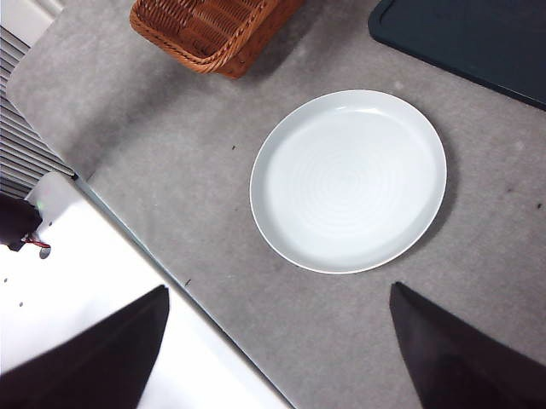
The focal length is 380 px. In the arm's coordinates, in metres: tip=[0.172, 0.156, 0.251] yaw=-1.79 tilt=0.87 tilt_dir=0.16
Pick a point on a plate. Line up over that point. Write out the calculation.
Plate: pixel (350, 172)
Where the gripper would land: (390, 346)
Error right in the picture ≈ -0.019 m
Error up in the picture ≈ 0.159 m
Picture right, in the arm's axes = (cos(yaw), sin(yaw)) = (cos(-1.79), sin(-1.79)) = (-0.217, -0.976)
Picture up, in the arm's axes = (-sin(yaw), cos(yaw)) = (0.976, -0.217)
Move = error right * picture right + error up * picture up = -0.019 * (-0.217, -0.976) + 0.159 * (0.976, -0.217) = (0.159, -0.016) m
Target = tip + move = (0.172, 0.156) + (0.159, -0.016) = (0.331, 0.140) m
Distance to move = sqrt(0.159^2 + (-0.016)^2) = 0.160 m
Lined up to begin with (within 0.02 m)? 0.160 >= 0.02, so no
